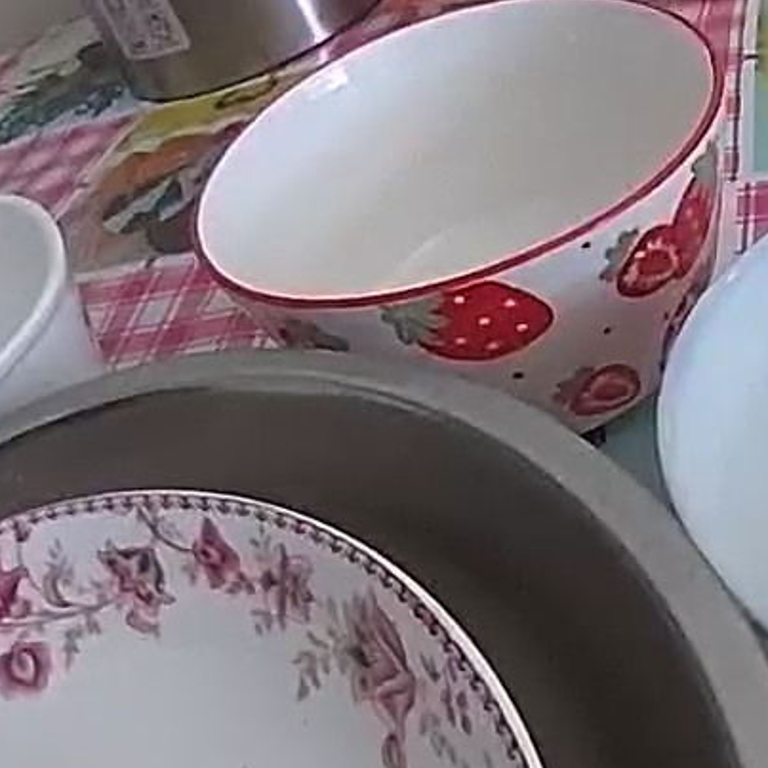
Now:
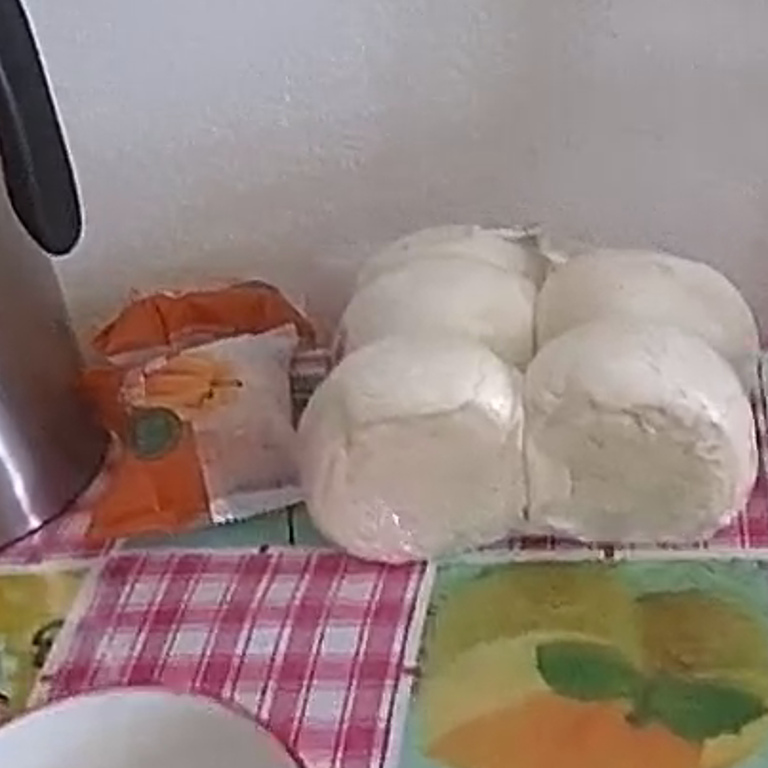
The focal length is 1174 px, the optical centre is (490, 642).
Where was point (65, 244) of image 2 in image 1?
out of view
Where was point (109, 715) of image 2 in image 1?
[458, 33]
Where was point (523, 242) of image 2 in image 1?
out of view
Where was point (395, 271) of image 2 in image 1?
out of view
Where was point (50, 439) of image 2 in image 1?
out of view
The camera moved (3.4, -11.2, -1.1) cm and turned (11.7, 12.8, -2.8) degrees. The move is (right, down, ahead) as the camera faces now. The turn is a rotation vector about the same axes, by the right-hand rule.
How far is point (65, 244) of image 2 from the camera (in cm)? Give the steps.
Match in image 1: out of view, so can't triangulate
Depth by eye ≈ 36.1 cm
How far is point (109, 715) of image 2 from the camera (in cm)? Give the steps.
Match in image 1: (458, 33)
Lens distortion: too large to triangulate
Depth by eye ≈ 28.2 cm
